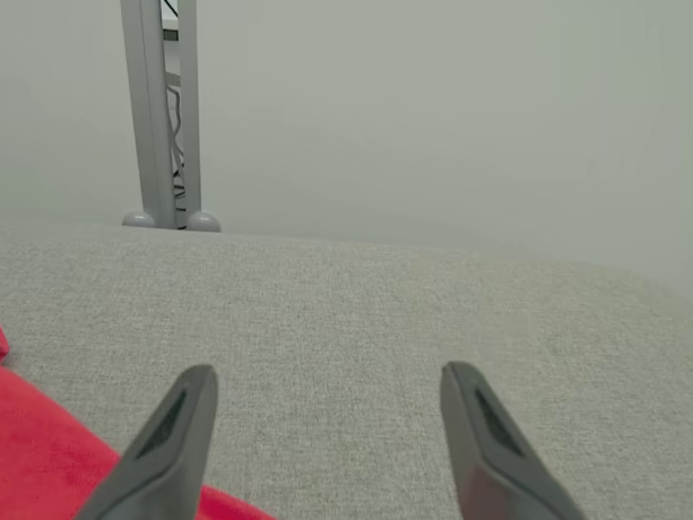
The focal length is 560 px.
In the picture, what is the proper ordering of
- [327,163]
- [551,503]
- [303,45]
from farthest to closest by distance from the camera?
[327,163] → [303,45] → [551,503]

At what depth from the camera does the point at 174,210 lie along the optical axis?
653 millimetres

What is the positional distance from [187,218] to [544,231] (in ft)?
1.39

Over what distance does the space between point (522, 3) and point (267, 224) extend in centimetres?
34.3

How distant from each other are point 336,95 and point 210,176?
165 millimetres

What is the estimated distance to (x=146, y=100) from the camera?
586mm

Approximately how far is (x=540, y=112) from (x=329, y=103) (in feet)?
0.73

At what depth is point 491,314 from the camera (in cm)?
31.5

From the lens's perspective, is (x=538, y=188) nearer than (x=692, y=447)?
No

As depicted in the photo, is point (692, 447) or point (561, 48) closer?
point (692, 447)

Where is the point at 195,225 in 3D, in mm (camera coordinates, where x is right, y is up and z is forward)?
(-179, 40, 658)

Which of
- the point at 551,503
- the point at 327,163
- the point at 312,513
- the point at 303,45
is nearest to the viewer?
the point at 551,503

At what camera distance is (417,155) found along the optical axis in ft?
2.08

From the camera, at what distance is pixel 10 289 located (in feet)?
0.87

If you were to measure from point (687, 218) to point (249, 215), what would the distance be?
20.29 inches

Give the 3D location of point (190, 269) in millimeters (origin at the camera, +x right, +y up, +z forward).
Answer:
(-90, -6, 318)

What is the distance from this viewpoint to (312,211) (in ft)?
2.17

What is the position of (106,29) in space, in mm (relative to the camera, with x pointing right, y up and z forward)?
(-229, 218, 548)

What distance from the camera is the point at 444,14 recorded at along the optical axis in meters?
0.57

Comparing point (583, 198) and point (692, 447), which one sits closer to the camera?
point (692, 447)

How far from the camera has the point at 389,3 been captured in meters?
0.56

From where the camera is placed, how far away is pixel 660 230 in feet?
2.25

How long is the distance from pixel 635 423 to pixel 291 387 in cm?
15.6
